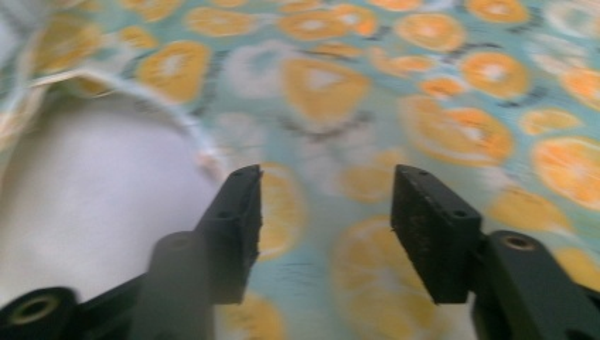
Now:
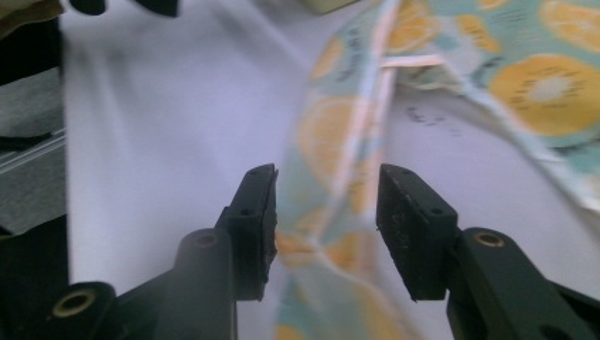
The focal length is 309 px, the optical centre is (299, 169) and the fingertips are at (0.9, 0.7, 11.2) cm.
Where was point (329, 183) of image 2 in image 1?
[33, 163]
